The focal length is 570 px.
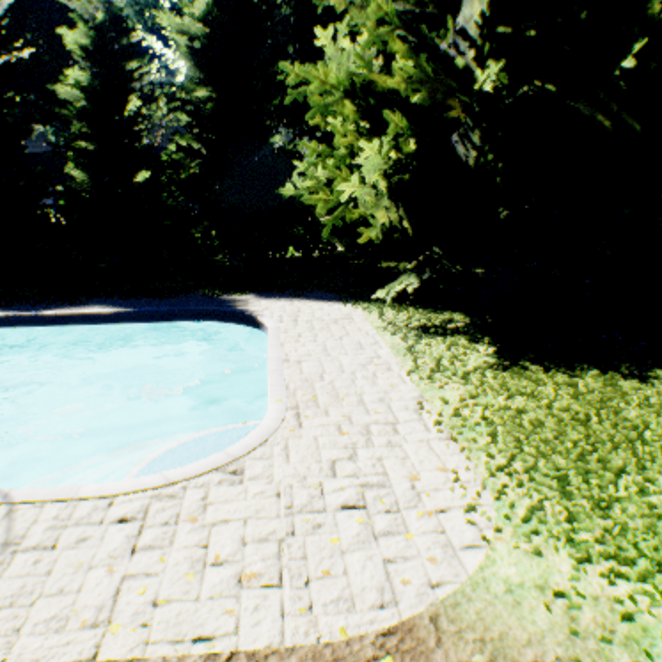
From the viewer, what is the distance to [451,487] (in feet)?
23.7

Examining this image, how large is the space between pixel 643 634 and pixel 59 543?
5.51 meters

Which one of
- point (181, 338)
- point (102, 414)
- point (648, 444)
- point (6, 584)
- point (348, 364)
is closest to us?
point (6, 584)

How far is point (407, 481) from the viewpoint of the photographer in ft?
24.3

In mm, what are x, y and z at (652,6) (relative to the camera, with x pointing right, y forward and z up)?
(5886, 10000, 5979)

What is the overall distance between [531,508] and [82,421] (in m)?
11.4

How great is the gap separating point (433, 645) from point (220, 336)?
1258 cm

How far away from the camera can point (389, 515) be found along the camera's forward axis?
6.72 m

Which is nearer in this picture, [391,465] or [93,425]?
[391,465]

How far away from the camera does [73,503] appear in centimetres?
690

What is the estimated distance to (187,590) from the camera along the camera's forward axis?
5.55 meters

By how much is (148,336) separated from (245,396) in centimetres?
371

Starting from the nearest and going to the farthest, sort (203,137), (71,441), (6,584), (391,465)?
(6,584), (391,465), (71,441), (203,137)

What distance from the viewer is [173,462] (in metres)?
8.04

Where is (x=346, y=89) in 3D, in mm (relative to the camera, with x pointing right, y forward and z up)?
(405, 14078, 6294)

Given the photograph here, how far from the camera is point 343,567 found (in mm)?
5888

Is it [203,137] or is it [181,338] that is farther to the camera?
[203,137]

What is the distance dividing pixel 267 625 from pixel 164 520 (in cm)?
197

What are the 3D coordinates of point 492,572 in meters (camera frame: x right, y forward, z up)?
(1.52, 5.85, -2.25)

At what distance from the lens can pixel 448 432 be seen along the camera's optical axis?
8758 mm

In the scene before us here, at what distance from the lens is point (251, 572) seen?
19.0ft

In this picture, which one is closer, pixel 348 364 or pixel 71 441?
pixel 348 364

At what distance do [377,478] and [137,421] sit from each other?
339 inches
